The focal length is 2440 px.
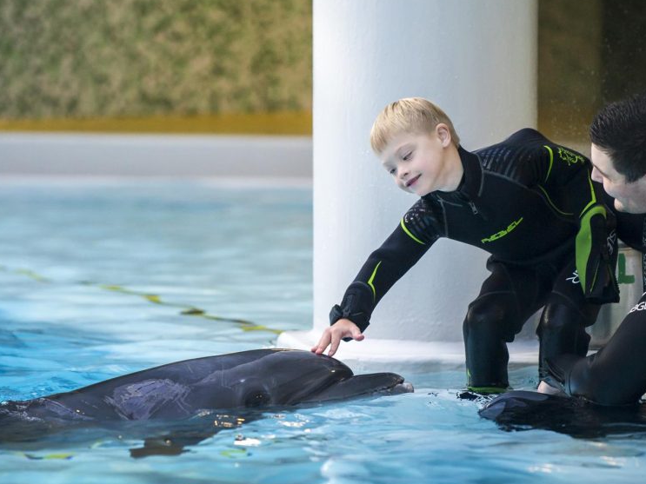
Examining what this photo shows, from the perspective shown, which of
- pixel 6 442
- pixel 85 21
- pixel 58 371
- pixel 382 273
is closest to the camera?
pixel 6 442

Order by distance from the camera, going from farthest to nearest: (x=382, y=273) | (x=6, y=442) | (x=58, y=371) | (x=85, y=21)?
(x=85, y=21) → (x=58, y=371) → (x=382, y=273) → (x=6, y=442)

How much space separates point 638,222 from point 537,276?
50cm

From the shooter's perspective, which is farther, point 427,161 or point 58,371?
point 58,371

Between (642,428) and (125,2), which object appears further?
(125,2)

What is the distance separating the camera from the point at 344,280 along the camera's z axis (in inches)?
383

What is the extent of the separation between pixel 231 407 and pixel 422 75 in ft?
7.92

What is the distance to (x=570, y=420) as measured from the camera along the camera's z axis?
281 inches

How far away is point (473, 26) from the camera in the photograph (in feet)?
30.5

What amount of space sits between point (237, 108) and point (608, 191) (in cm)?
2487

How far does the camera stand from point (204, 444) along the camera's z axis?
22.6ft

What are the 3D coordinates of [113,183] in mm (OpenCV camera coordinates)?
(-2319, -645, 26986)

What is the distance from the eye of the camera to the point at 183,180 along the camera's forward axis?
1088 inches

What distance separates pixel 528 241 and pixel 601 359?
126cm

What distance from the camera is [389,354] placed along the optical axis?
30.6 feet

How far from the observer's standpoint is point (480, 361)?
8.22 metres

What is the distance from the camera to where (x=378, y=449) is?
7.00m

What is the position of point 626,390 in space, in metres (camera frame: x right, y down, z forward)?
(0.85, 0.42, 6.86)

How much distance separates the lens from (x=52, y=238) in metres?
19.1

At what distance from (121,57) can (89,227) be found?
36.7 feet

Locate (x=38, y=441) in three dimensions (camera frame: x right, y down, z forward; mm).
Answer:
(-804, 565, 6892)

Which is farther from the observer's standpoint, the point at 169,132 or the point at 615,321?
the point at 169,132

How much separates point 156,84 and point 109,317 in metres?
19.1
